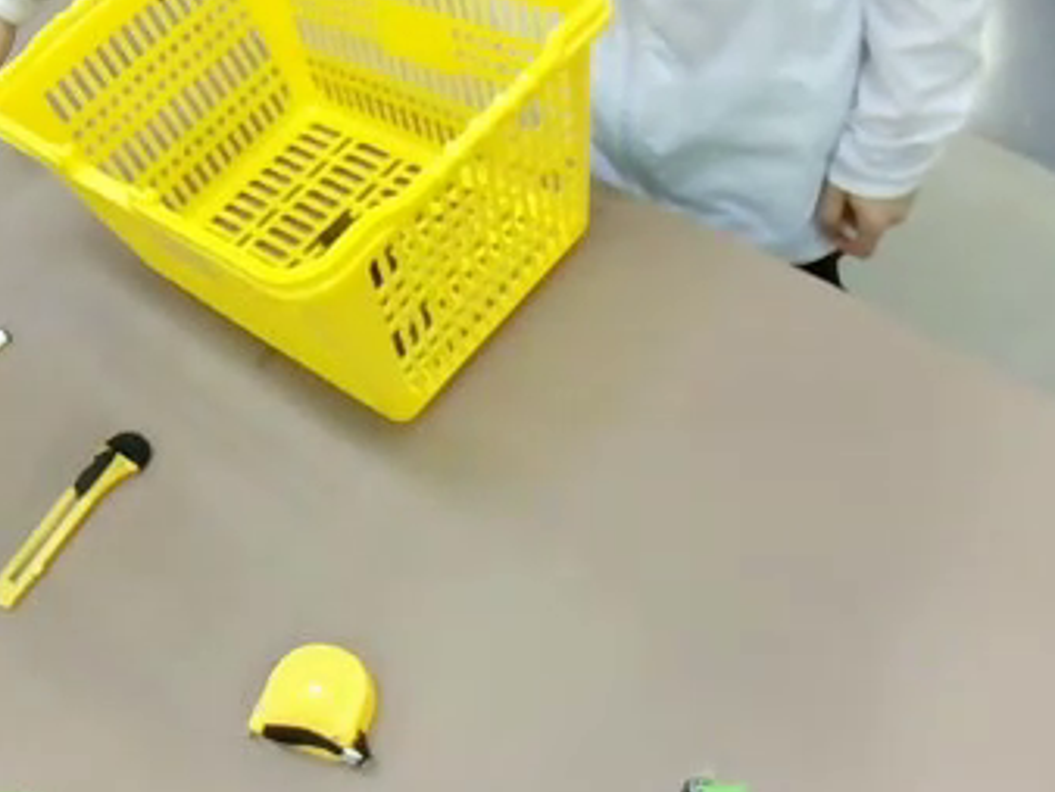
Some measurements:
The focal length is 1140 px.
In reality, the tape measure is 6.2 centimetres wide.
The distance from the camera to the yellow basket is 61.7 centimetres.
